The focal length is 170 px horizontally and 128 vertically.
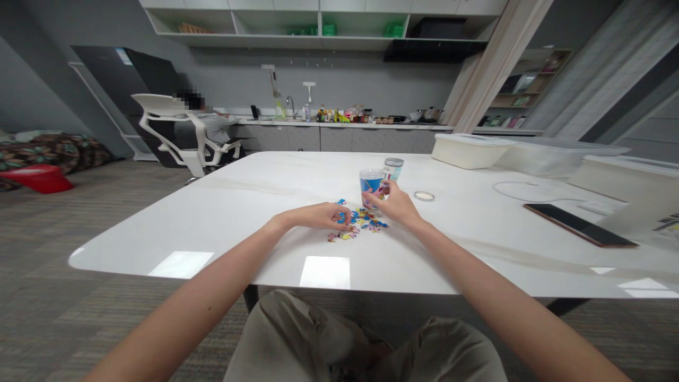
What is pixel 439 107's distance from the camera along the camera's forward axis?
7.134 ft

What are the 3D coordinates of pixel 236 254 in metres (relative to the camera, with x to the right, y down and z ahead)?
(-0.142, 0.119, 0.234)

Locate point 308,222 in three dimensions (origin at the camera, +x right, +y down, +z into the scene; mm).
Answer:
(-49, 73, 295)

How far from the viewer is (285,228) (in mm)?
276

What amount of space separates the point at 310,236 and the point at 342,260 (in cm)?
8.8

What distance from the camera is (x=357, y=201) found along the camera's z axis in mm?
458

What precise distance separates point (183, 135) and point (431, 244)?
7.150ft

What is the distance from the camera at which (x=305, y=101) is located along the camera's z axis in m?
2.22

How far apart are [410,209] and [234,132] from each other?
8.464 feet

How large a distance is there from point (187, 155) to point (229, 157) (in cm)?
36.2

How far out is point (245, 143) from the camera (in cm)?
200.7

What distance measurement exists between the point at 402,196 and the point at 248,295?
695 mm

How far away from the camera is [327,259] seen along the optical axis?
27.9 centimetres

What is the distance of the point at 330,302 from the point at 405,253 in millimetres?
741

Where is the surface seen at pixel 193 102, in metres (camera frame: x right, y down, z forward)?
(-1.254, -1.043, 1.448)

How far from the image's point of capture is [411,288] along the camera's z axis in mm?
244

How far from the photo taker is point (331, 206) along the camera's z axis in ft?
1.05

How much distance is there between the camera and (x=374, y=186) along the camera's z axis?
35.8cm
